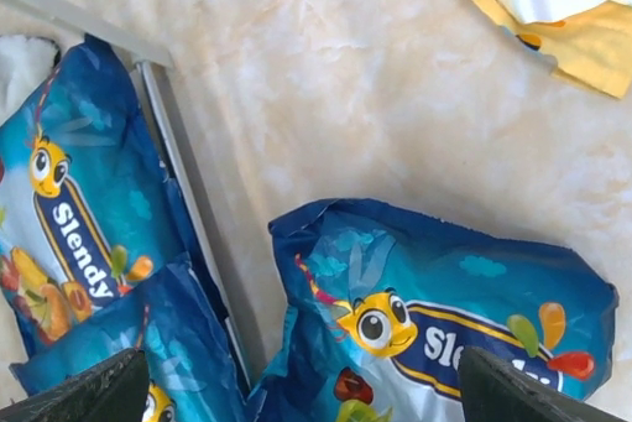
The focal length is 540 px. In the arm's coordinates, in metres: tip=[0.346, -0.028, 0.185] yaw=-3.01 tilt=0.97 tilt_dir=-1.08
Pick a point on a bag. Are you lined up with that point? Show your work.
Bag: at (413, 288)
Spot straight below the gripper: (414, 330)
Error right in the picture ≈ 0.000 m
Error up in the picture ≈ 0.019 m
Picture right, in the arm's axes = (cos(yaw), sin(yaw)) = (cos(-3.01), sin(-3.01)) = (-0.991, -0.131)
Picture up, in the arm's axes = (-sin(yaw), cos(yaw)) = (0.131, -0.991)
Move = error right × picture right + error up × picture up = 0.000 × (-0.991, -0.131) + 0.019 × (0.131, -0.991) = (0.002, -0.019) m
New position = tip + move = (0.346, -0.028) + (0.002, -0.019) = (0.348, -0.047) m
Length of the move = √(0.002² + (-0.019)²) = 0.019 m
Lined up (within 0.02 m)? 0.019 < 0.02, so yes
